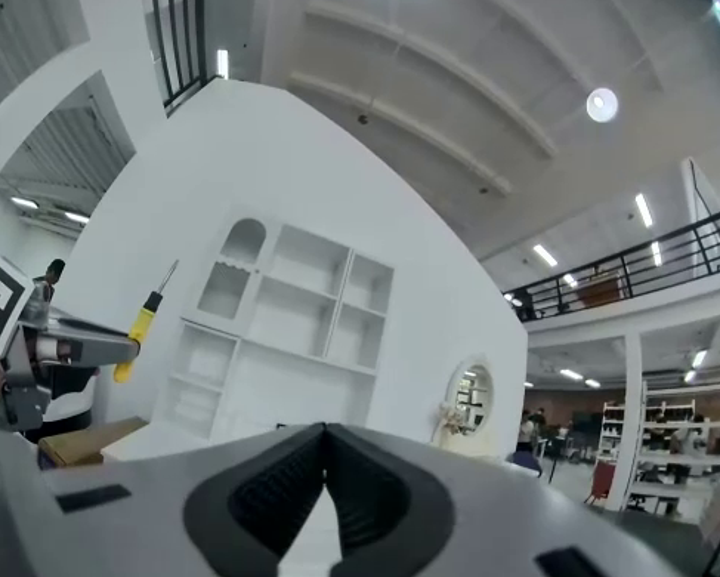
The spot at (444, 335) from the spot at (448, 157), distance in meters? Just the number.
4.80
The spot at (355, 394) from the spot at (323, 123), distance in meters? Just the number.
2.29
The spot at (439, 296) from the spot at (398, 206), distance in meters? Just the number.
0.82
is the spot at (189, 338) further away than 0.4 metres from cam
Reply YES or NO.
YES
